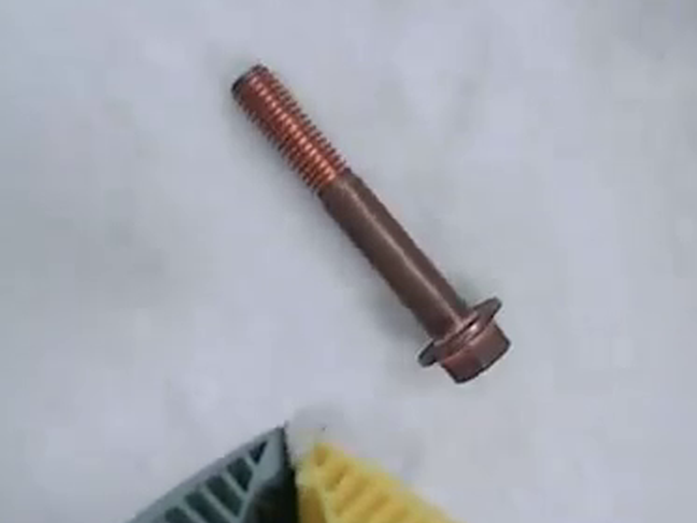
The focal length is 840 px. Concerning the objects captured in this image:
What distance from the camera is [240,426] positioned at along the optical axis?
0.630 feet

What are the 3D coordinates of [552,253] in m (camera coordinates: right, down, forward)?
(0.043, -0.002, 0.179)

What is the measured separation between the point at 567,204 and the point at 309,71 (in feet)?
0.199

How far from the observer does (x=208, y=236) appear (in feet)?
0.611

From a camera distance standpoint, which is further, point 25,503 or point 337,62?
point 25,503

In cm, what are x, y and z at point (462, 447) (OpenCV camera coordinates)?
(2.6, 4.2, 18.7)

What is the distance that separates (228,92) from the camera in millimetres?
181

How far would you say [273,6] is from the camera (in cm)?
17.8

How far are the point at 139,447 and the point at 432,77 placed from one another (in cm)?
10.7

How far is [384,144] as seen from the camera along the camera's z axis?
0.588 ft

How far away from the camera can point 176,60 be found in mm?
181

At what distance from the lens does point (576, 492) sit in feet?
0.610

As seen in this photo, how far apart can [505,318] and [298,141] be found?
2.29 inches

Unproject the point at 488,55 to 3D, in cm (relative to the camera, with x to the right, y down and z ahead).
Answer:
(2.9, -4.2, 17.5)

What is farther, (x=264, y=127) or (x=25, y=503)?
(x=25, y=503)

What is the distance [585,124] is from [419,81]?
0.035m

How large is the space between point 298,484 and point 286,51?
9.7 cm

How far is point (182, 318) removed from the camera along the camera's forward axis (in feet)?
0.622

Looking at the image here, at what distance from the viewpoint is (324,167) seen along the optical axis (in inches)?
6.79

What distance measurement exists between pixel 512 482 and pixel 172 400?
8.0cm
